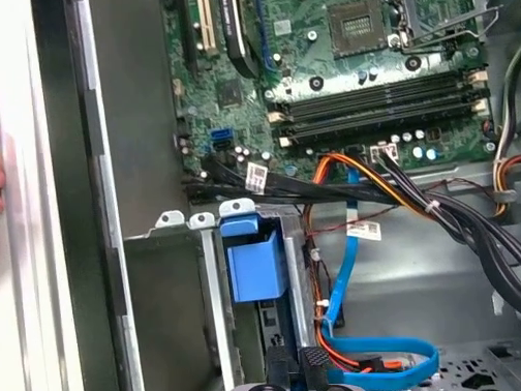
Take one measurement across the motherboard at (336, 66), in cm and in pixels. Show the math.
Real size ≈ 25.2 cm
Endpoints: (171, 66), (485, 66)
Size in the image = 485 - 171 = 314 px
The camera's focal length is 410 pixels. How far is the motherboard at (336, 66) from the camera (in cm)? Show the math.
Distance from the camera = focal length × real size / size in the image = 410 × 25.2 / 314 = 32.9 cm
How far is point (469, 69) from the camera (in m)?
0.302
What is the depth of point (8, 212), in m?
0.406
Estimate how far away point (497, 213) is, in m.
0.276
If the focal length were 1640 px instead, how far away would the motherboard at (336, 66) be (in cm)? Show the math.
Distance from the camera = focal length × real size / size in the image = 1640 × 25.2 / 314 = 131.6 cm
